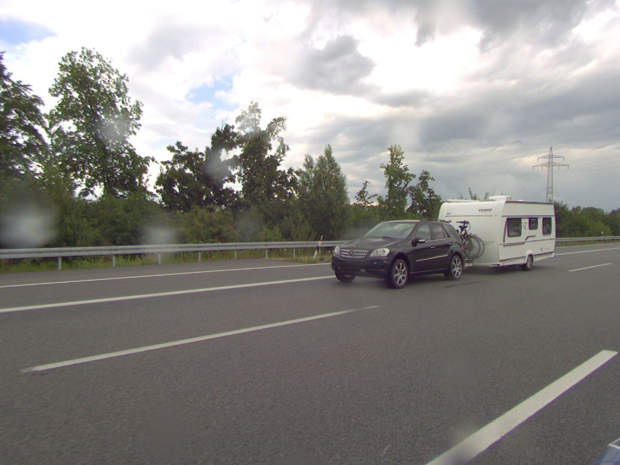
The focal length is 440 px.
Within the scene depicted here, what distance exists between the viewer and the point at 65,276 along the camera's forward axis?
41.6 ft

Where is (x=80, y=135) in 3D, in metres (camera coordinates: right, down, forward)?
(-16.55, -6.77, 30.36)

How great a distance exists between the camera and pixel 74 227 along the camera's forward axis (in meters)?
16.9

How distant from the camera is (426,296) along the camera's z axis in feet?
31.8

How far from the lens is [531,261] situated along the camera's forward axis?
16.9 meters

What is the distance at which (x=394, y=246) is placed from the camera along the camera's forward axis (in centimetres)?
1130

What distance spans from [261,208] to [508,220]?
17.5 metres

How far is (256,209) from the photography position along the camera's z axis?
94.2ft

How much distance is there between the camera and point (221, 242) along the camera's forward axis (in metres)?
23.1

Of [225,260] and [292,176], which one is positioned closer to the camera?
[225,260]

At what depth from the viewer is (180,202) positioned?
90.4 ft

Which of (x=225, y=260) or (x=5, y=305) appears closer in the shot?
(x=5, y=305)

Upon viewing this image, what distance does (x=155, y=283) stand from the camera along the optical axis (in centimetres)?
1108

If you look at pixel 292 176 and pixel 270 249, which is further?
pixel 292 176

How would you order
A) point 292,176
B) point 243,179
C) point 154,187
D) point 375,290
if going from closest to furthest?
point 375,290 < point 154,187 < point 243,179 < point 292,176

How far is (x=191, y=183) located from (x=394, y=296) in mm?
20750

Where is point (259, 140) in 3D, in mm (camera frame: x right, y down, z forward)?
(-4151, -7294, 35821)

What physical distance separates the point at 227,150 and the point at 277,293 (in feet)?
97.7

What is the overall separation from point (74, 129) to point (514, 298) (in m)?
30.4

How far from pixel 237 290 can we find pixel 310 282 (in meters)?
2.44

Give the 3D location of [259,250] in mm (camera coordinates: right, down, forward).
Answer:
(-2834, 983, 24364)

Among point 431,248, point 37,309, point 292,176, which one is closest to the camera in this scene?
point 37,309

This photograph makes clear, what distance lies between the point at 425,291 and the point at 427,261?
180cm
